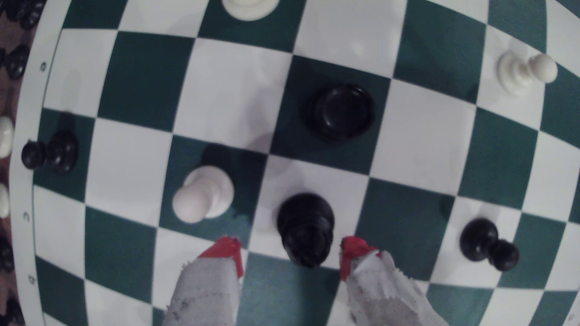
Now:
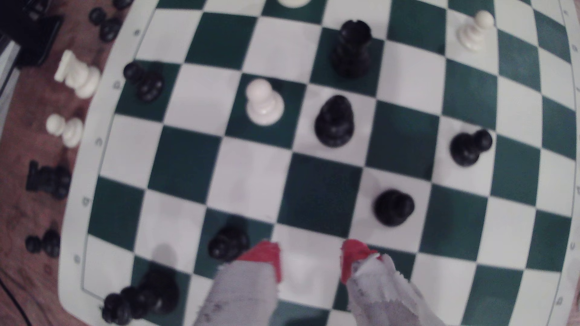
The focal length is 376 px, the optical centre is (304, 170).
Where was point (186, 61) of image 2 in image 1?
[99, 114]
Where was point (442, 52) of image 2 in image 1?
[473, 98]
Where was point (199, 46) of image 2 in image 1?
[114, 90]
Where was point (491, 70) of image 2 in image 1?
[532, 123]
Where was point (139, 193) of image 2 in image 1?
[79, 283]
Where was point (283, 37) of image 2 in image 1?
[231, 73]
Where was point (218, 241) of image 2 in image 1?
out of view
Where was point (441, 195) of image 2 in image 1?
[440, 297]
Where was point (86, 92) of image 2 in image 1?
[3, 152]
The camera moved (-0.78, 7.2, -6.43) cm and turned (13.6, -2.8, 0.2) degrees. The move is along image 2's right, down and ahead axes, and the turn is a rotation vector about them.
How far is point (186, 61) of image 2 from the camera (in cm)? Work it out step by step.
Same point in image 1: (99, 114)
Lens distortion: too large to triangulate
Depth by eye ~ 19.8 cm
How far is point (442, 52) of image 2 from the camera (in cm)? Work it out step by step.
Same point in image 1: (473, 98)
Lens distortion: too large to triangulate
Depth by eye ~ 19.6 cm
